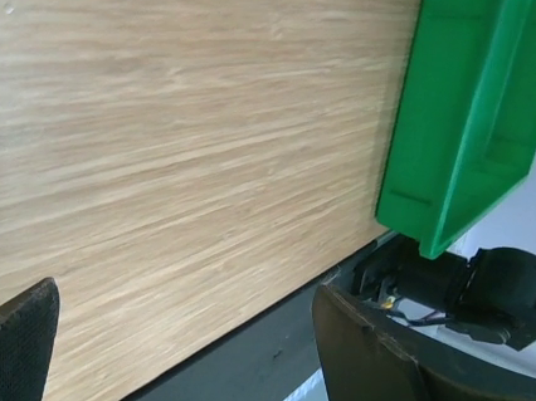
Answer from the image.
Along the gripper's forward direction, how far do the fingertips have left to the green tray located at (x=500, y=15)? In centimetres, please.
About 25.2 cm
How far laterally do the gripper fingers have to travel to be aligned with the green tray? In centimetres, please.
21.7 cm right
